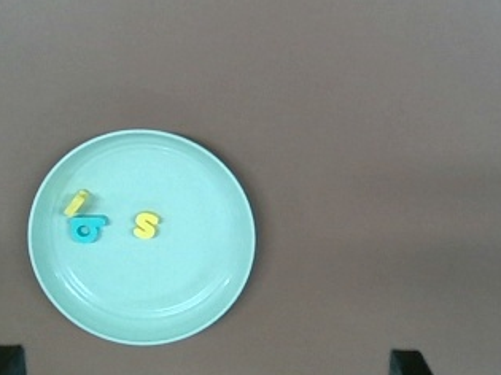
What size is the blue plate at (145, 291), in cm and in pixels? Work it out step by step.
Real span ~ 19.7 cm
Opposite edges: (29, 237), (253, 237)
Apparent span = 253 - 29 = 224 px
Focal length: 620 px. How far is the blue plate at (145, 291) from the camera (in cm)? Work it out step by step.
Distance from the camera = focal length * real span / apparent span = 620 * 19.7 / 224 = 54.5 cm
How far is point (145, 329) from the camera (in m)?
0.566
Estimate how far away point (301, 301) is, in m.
0.580
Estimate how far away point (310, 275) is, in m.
0.576
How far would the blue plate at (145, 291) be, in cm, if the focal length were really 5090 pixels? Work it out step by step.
Distance from the camera = focal length * real span / apparent span = 5090 * 19.7 / 224 = 447.6 cm
